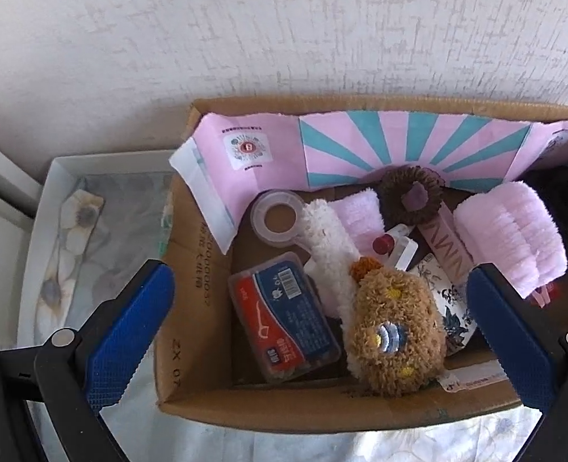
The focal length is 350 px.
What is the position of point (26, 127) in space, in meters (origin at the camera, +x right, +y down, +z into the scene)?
(-0.249, -0.084, 0.255)

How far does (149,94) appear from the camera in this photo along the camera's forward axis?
22.4 centimetres

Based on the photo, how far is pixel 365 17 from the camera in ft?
0.520

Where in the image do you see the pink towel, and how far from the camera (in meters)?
(512,235), 0.181 meters

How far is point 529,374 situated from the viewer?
0.218 ft

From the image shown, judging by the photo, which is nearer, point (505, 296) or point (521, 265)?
point (505, 296)

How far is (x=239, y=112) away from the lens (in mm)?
212

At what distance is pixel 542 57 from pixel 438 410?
22.9cm

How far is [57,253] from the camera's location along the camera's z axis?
0.293m

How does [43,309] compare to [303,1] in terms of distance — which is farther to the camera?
[43,309]

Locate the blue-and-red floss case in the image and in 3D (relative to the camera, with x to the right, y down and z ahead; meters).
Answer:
[285,318], at (0.000, 0.060, 0.236)

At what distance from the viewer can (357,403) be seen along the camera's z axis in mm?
164

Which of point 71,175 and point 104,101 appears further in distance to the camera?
point 71,175

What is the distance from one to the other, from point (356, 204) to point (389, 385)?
126 mm

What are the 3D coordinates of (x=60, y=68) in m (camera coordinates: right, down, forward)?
(-0.166, -0.107, 0.193)

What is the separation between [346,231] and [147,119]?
0.176 metres

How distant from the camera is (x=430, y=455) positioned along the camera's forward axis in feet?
0.727

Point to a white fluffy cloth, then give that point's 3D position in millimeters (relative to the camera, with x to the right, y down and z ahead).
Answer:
(330, 250), at (29, 12, 218)

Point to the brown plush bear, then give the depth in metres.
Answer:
(392, 335), 0.175 metres

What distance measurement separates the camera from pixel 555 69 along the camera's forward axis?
174mm

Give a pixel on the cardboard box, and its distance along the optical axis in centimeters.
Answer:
[322, 408], 16.1 centimeters

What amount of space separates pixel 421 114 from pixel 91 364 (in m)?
0.214
